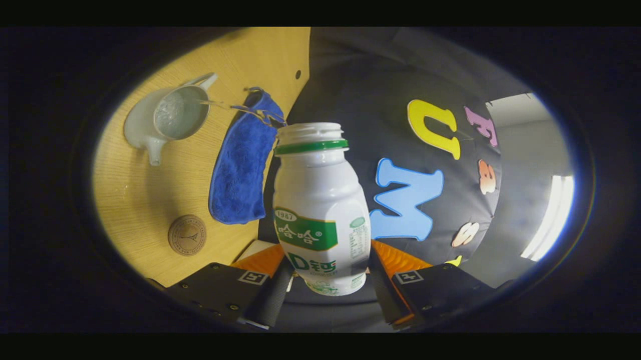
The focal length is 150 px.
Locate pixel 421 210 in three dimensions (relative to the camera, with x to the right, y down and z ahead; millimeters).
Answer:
(396, 81, 492)

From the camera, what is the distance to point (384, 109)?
0.460 meters

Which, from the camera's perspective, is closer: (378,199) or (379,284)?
(379,284)

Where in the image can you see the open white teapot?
[172, 118]

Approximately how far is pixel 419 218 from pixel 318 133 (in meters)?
0.601

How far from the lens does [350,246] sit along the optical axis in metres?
0.086

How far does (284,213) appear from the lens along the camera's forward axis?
0.080 metres

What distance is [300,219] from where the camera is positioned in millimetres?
76

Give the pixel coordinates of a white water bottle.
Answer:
(320, 200)

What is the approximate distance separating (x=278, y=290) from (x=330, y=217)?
0.224 feet

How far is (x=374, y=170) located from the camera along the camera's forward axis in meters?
0.482

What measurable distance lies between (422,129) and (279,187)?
2.113ft

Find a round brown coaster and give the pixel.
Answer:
[187,235]

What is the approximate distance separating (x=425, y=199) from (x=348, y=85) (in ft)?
2.021

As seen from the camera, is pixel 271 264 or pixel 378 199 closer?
pixel 271 264

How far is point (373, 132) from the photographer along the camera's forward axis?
0.477 m

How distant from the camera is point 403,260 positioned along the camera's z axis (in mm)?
89

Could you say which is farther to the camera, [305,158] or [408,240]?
[408,240]

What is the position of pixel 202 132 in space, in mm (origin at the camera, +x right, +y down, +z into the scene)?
(-149, -86, 126)

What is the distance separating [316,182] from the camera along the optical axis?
0.241 feet
